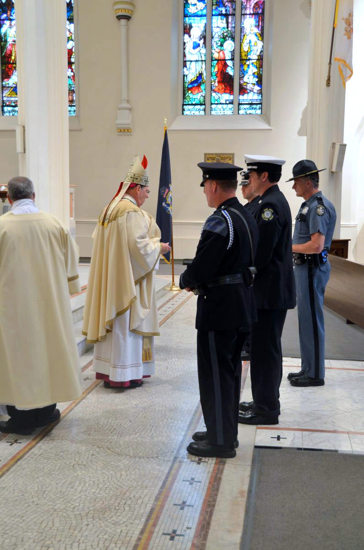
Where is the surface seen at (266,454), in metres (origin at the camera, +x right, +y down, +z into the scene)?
(0.49, 1.04, 3.12)

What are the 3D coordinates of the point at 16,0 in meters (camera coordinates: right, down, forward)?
(-1.89, -3.14, 6.16)

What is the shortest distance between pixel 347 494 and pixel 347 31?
702 cm

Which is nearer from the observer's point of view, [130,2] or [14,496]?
[14,496]

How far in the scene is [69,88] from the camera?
40.8 feet

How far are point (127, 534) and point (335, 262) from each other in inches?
200

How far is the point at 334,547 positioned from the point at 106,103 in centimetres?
1140

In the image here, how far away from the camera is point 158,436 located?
3.35 meters

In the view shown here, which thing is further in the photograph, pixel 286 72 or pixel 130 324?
pixel 286 72

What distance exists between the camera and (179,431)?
342cm

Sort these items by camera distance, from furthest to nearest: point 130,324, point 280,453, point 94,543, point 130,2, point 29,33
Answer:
point 130,2, point 29,33, point 130,324, point 280,453, point 94,543

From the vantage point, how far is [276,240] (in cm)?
336

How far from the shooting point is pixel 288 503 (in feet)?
8.50

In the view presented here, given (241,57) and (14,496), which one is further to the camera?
(241,57)

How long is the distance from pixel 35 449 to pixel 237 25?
11.4m

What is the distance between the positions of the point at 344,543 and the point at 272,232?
176 centimetres

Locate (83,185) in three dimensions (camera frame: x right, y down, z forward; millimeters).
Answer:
(-2280, -2073, 12500)

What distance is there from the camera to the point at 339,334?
19.9ft

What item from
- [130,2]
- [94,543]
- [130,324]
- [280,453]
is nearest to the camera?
[94,543]

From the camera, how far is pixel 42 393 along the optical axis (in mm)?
3254

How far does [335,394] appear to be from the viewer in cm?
414

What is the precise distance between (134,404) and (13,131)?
1026cm

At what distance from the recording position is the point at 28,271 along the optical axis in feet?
10.6
